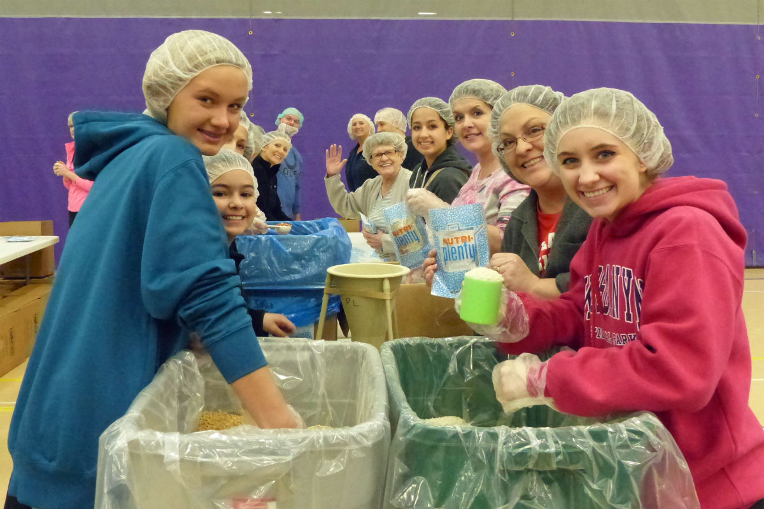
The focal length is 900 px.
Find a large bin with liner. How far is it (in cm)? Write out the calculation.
Pixel: (293, 268)
Opposite edges: (247, 301), (346, 231)
Apparent size = sqrt((346 - 247)^2 + (301 - 231)^2) = 121 px
Physical size: about 43.7 cm
Depth = focal length * physical size / apparent size = 900 * 43.7 / 121 = 325.0 cm
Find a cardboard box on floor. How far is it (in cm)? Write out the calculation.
Pixel: (426, 314)
Opposite edges: (395, 301), (473, 333)
Apparent size = sqrt((473 - 395)^2 + (333 - 301)^2) = 84 px
Physical size: about 28.1 cm
Depth = focal length * physical size / apparent size = 900 * 28.1 / 84 = 301.1 cm
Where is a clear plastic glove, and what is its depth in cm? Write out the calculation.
Pixel: (507, 319)
Opposite edges: (456, 311), (527, 324)
Apparent size = sqrt((527 - 456)^2 + (324 - 311)^2) = 72 px
Physical size: about 17.3 cm
Depth = focal length * physical size / apparent size = 900 * 17.3 / 72 = 216.2 cm
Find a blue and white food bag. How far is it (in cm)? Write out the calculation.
Pixel: (458, 245)
Opposite edges: (448, 297), (465, 205)
Apparent size = sqrt((465 - 448)^2 + (297 - 205)^2) = 94 px
Physical size: about 24.3 cm
Depth = focal length * physical size / apparent size = 900 * 24.3 / 94 = 232.7 cm
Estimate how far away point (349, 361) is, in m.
2.20
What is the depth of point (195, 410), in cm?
210.4
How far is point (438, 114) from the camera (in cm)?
413.0
